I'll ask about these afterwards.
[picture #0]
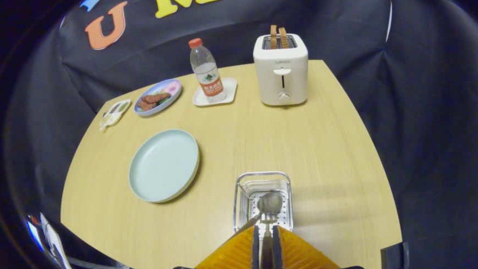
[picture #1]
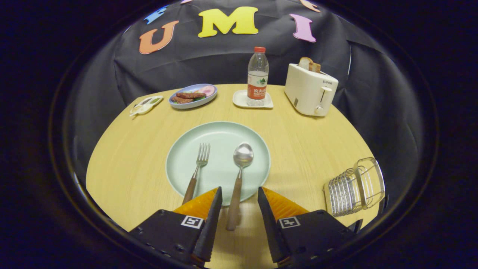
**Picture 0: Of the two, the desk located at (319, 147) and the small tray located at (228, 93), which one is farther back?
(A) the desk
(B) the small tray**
(B)

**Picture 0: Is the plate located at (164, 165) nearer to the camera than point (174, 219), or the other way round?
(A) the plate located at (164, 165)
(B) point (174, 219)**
(B)

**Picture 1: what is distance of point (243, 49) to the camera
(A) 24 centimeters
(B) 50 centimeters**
(B)

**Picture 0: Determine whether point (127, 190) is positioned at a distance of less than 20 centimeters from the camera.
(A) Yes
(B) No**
(B)

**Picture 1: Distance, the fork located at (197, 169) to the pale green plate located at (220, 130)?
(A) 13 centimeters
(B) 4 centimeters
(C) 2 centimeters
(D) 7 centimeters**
(A)

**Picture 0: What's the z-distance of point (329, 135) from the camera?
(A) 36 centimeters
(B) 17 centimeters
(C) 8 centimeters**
(A)

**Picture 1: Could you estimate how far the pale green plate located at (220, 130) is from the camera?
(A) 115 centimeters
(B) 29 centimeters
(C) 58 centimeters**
(B)

